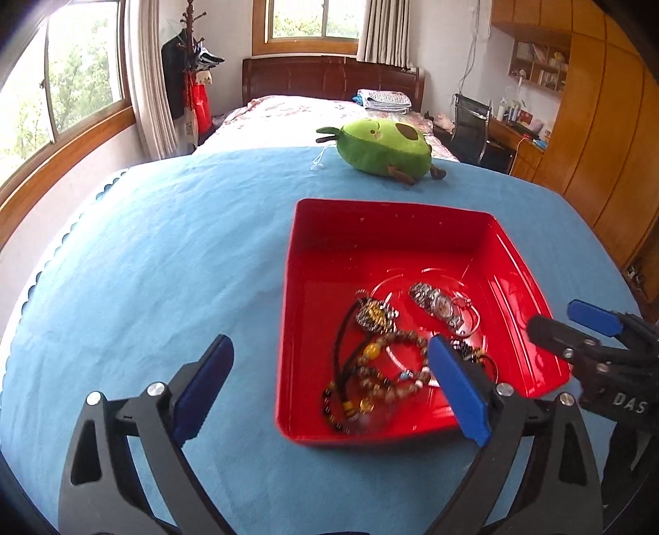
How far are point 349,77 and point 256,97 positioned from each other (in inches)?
36.60

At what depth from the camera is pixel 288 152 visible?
0.507m

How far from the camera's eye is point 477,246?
1.026 feet

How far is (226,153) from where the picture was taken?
1.686 feet

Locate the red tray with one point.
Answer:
(288, 313)

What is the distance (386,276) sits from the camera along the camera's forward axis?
28.6 centimetres

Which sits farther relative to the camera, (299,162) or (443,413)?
(299,162)

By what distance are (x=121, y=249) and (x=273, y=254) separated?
25.5 centimetres

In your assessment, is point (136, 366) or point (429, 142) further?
point (429, 142)

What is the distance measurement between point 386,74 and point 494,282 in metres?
2.558

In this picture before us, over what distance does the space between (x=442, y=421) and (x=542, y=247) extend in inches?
15.38

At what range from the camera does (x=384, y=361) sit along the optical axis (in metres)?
0.217

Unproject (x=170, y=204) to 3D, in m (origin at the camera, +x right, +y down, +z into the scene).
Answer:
(-0.280, -0.115, 0.368)

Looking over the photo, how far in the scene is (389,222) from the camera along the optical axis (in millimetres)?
290

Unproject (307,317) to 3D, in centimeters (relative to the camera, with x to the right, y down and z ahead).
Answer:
(-2.3, 4.6, 24.4)

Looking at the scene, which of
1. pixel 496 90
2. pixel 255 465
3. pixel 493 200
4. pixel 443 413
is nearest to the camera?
pixel 255 465

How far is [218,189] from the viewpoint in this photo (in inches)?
15.75

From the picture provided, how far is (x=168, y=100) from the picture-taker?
129.6 cm
